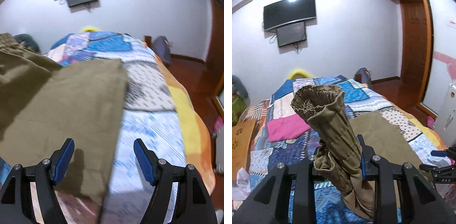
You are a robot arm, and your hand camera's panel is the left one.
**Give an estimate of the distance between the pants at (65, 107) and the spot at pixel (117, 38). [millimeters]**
Around 558 millimeters, point to point.

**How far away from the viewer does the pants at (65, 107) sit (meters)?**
Depth: 0.169 meters.

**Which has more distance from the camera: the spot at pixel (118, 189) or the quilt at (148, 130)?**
Farther: the quilt at (148, 130)

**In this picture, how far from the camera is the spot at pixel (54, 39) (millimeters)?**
About 1158 millimeters from the camera.

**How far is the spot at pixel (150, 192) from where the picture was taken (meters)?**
Its depth is about 0.106 meters.

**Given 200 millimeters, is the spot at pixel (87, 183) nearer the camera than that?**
Yes

